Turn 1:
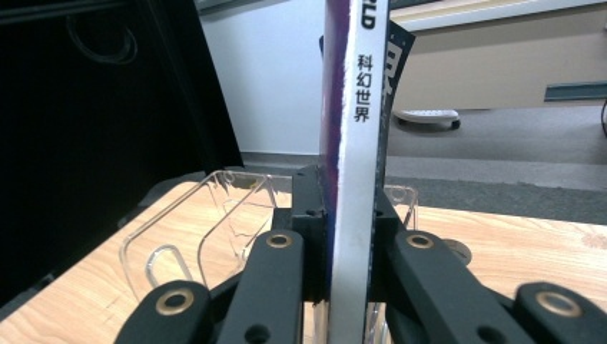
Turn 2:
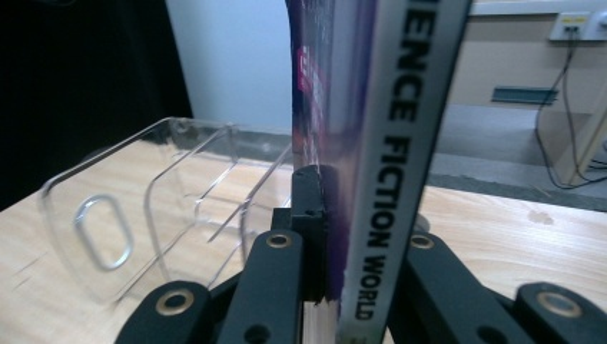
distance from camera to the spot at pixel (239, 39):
149.4 cm.
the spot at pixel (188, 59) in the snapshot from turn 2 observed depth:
164.4 cm.
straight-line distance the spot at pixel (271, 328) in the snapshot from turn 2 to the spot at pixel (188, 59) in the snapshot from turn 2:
181.5 cm.
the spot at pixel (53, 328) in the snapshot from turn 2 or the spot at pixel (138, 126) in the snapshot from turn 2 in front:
The spot at pixel (53, 328) in the snapshot from turn 2.
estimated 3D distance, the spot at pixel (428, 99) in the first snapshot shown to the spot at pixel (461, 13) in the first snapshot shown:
35.0 cm.
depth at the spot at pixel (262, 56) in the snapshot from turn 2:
150.8 cm.
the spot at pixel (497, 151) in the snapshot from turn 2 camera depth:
150.6 cm.
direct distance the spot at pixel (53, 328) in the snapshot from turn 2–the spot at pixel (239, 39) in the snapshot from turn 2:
144.1 cm.
